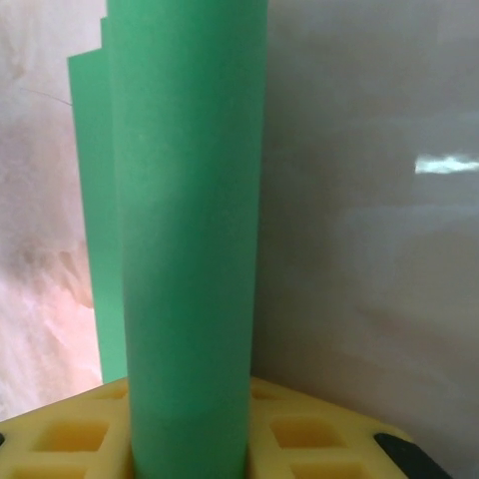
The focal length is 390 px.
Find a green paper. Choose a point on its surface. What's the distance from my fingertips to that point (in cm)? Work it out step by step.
Where the fingertips would meet: at (190, 391), depth ≈ 9.3 cm
Green paper: at (186, 59), depth ≈ 4.2 cm
Ahead = object depth − fingertip depth = 4.2 − 9.3 = -5.1 cm
Right of the fingertips ≈ -0.1 cm
Down from the fingertips ≈ -5.5 cm
Total distance = √(ahead² + right² + down²) = √((-5.1)² + (-0.1)² + (-5.5)²) = 7.5 cm
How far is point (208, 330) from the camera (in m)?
0.051
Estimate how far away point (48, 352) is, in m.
0.178
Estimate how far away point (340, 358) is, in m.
0.074
